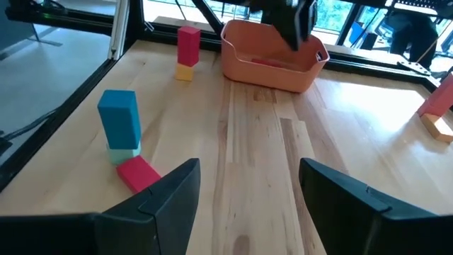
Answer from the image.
**Are the jaws nearer the blue block located at column 117, row 105 or the teal block located at column 118, row 155?
[A] the teal block [B] the blue block**
[B]

**As viewed from the wrist camera, by how much is the red block located at column 139, row 176 above or below the gripper's line?
[A] 8.4 centimeters down [B] 8.4 centimeters up**
[A]

**Give me the side offset to the red block located at column 139, row 176, measured from the fingertips.
[A] 11.3 centimeters to the left [B] 11.3 centimeters to the right**
[A]

